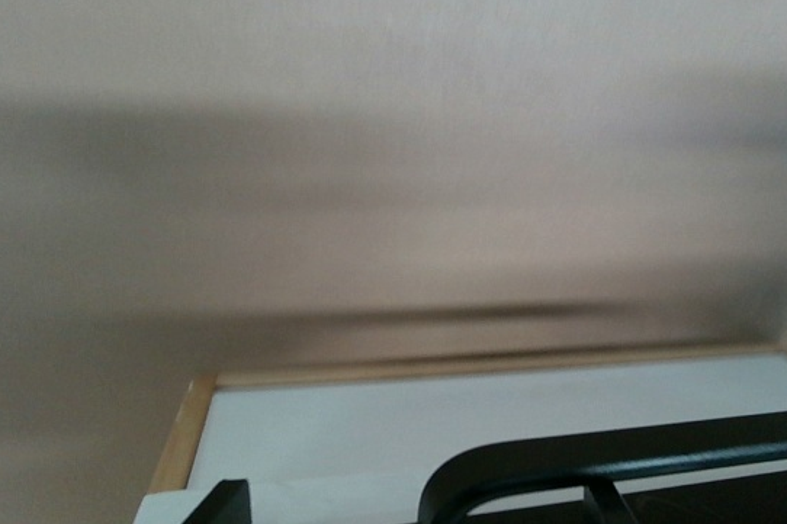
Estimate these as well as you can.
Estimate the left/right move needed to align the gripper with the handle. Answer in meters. 0.017 meters to the right
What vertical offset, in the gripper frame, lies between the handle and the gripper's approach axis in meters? 0.025 meters up
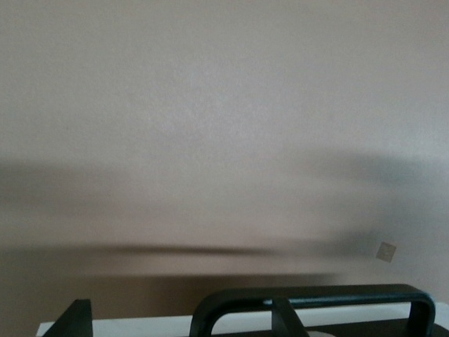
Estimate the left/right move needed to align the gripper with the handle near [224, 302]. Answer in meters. 0.023 meters to the right
